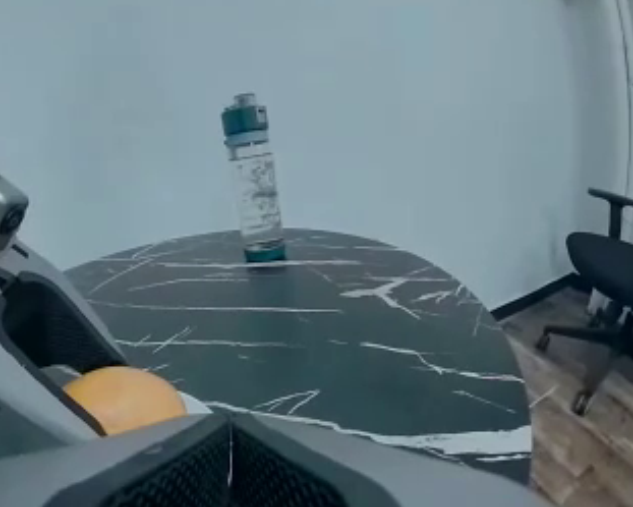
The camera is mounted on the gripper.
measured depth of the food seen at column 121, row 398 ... 12 centimeters
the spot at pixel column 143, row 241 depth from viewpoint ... 76 centimeters
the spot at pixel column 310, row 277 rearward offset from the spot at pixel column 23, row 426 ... 35 centimeters
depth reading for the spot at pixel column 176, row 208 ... 78 centimeters
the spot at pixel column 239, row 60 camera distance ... 75 centimeters
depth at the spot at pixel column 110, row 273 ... 49 centimeters
